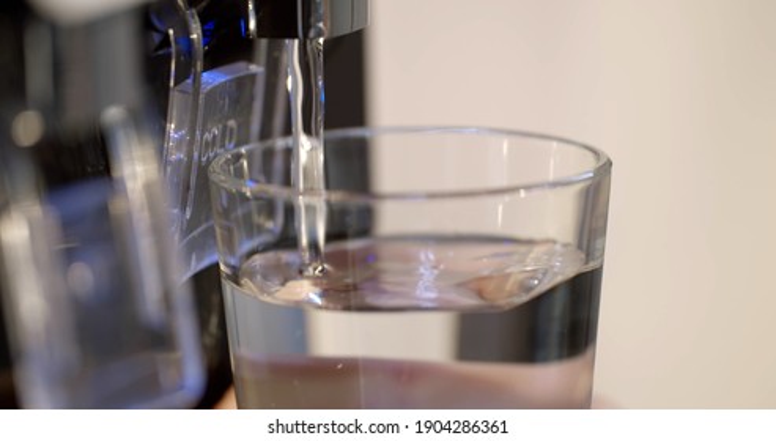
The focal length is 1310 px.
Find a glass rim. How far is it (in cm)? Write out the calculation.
Location: (369, 196)
Edge pixels: (208, 174), (611, 161)
Size in pixels = √((611 - 208)² + (174 - 161)²) = 403 px
Physical size ≈ 8.3 cm
Distance from the camera = focal length · physical size / size in pixels = 1310 · 8.3 / 403 = 27.0 cm
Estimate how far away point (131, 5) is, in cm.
29.2
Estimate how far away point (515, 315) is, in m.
0.265
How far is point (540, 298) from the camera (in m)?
0.269
